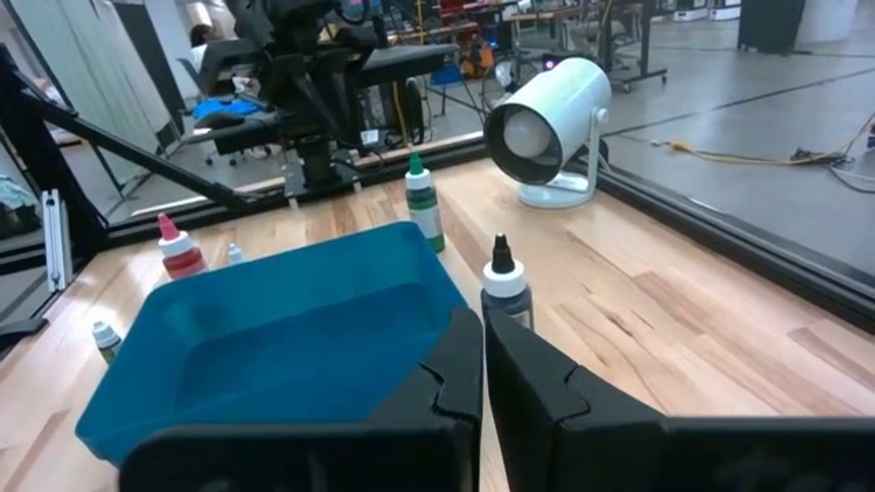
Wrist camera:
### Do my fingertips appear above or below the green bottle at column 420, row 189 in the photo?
In the photo, the fingertips are below the green bottle at column 420, row 189.

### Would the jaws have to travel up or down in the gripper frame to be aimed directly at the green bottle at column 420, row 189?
Move down.

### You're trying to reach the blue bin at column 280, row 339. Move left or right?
Left.

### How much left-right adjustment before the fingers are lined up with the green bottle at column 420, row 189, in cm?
About 3.1 cm to the left.

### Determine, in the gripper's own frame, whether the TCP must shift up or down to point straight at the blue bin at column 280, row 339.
It's down.

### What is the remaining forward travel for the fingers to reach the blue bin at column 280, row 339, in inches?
Roughly 10.6 in ahead of the tips.

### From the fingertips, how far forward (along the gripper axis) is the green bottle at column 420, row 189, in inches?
Something like 15.1 in.

